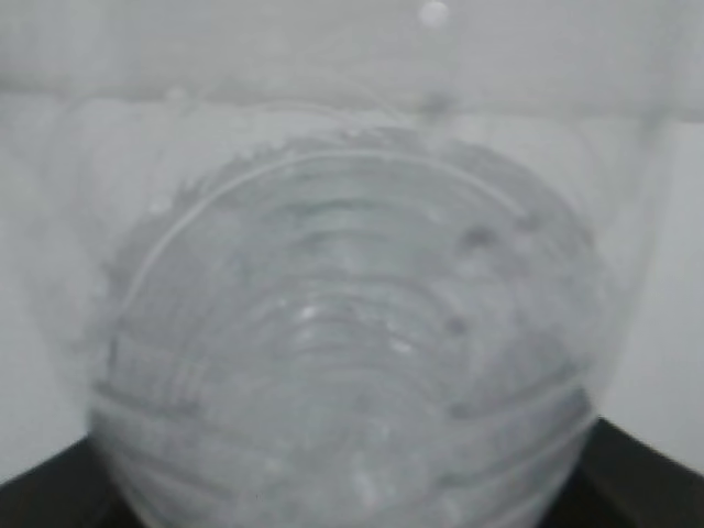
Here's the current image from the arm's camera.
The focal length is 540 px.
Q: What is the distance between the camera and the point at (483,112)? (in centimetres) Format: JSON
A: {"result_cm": 37.2}
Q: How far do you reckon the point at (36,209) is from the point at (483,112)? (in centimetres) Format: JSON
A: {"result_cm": 29.6}
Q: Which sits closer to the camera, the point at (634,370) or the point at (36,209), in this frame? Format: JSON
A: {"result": "point at (634,370)"}
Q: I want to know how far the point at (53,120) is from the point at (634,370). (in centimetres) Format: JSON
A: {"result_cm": 44.0}
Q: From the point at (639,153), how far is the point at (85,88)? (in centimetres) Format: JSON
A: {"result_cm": 42.6}
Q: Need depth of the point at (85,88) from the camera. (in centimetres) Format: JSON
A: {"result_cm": 46.0}
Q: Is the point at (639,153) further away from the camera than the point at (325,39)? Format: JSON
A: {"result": false}
